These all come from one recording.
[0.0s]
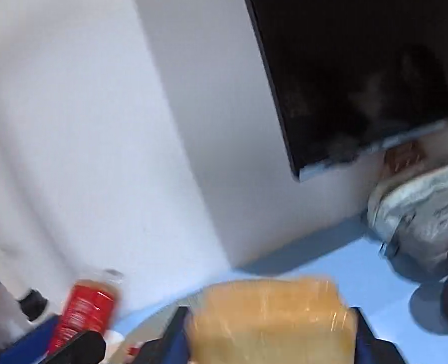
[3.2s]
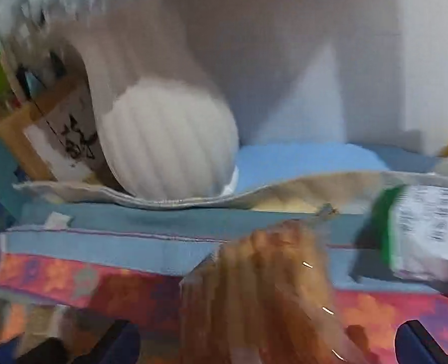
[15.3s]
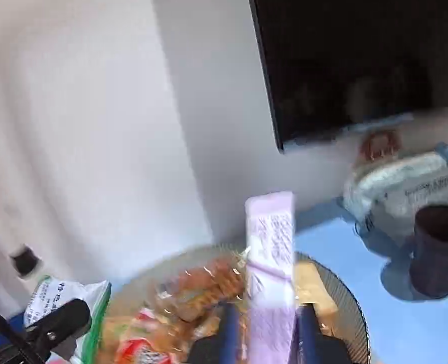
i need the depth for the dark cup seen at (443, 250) 23.4 centimeters
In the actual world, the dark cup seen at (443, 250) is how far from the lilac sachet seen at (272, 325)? 22.7 centimeters
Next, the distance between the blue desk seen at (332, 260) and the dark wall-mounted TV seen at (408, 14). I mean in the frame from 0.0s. 32.8 centimeters
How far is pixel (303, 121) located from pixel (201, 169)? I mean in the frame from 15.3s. 16.0 centimeters
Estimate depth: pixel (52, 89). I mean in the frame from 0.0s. 30.4 centimeters
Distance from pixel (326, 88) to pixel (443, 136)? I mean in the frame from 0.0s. 29.6 centimeters
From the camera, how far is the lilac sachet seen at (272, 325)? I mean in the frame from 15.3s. 10.9 centimeters
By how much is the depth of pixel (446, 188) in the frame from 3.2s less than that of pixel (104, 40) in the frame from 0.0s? 16.8 centimeters
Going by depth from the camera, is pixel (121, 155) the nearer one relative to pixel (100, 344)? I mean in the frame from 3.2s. no
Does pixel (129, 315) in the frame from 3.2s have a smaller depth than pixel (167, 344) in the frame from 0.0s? no
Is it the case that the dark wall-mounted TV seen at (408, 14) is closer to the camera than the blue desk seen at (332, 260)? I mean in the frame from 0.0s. yes
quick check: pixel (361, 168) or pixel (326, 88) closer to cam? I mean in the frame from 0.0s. pixel (326, 88)
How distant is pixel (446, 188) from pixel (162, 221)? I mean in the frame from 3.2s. 17.3 centimeters
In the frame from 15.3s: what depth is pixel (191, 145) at 40.9 centimeters
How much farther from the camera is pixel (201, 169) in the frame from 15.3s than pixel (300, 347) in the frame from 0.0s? 34.5 centimeters
